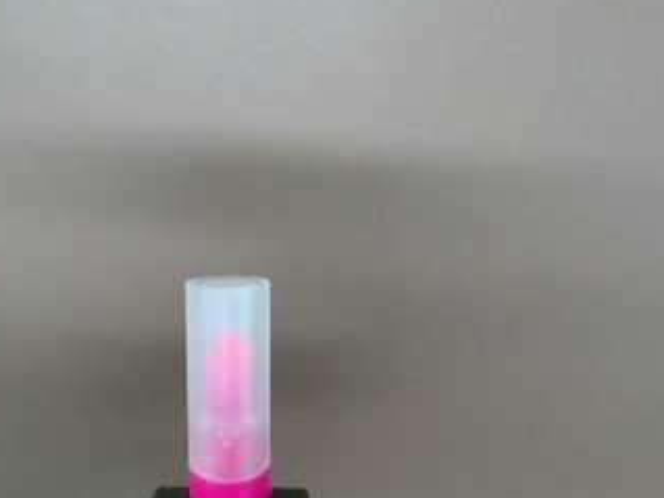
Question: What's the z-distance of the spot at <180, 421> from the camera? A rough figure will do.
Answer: 37 cm

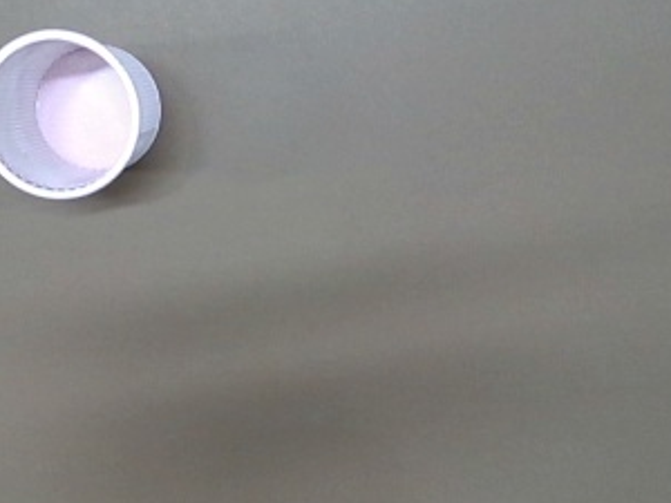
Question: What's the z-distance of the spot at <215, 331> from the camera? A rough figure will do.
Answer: 58 cm

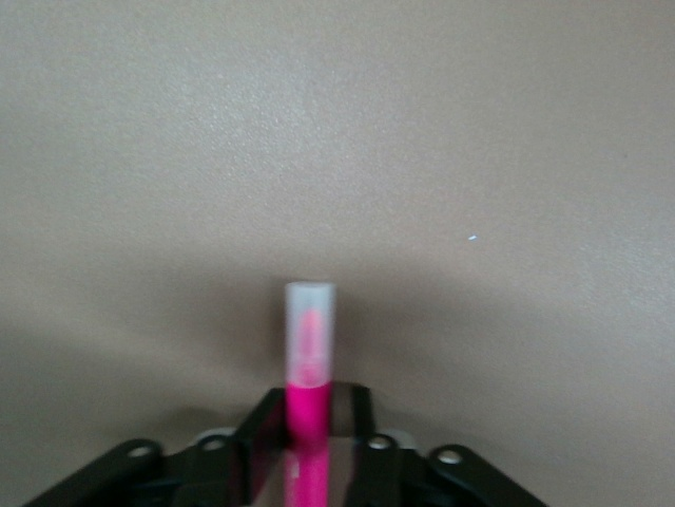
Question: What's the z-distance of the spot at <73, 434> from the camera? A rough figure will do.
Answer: 15 cm

